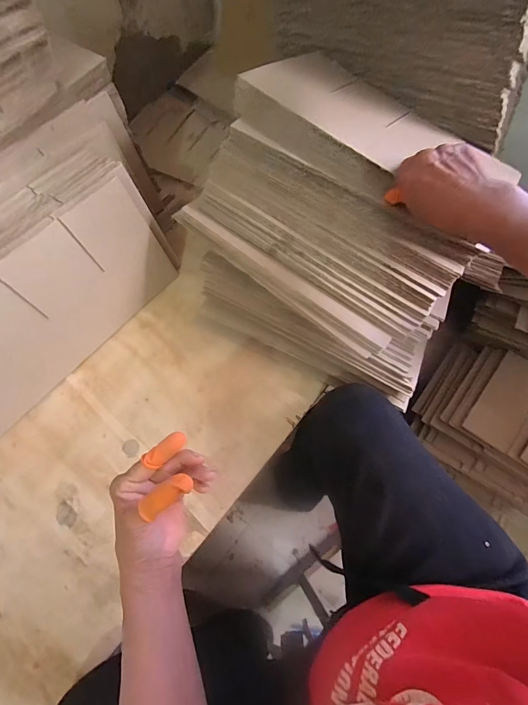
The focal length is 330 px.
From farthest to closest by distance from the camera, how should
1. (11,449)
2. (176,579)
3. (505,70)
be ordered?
(11,449) > (505,70) > (176,579)

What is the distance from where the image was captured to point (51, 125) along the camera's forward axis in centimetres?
47.6

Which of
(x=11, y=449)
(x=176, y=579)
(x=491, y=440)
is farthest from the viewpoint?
(x=491, y=440)

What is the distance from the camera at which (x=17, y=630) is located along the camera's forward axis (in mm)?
433

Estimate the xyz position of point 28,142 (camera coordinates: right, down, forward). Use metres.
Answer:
(-0.335, -0.298, 0.465)

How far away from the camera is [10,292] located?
17.65 inches

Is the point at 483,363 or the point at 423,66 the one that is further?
the point at 483,363

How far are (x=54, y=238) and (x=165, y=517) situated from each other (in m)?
0.399

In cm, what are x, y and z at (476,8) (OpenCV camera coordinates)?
(24.6, -39.9, 38.0)

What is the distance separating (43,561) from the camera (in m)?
0.463

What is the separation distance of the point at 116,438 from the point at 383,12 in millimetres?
711

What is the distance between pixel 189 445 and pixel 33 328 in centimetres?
29.6

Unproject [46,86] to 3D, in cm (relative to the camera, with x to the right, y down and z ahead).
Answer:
(-29.4, -36.0, 44.4)

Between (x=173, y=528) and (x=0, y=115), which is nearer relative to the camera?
(x=173, y=528)

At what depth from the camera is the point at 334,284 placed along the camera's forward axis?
45.1cm

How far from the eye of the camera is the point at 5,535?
47.0 centimetres

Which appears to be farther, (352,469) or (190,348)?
(190,348)

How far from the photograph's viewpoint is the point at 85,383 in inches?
22.19

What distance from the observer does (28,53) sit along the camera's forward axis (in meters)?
0.410

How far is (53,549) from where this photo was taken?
468 millimetres

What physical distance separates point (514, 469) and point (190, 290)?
72.2 cm

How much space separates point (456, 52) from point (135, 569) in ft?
2.309

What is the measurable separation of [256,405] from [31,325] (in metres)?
0.362
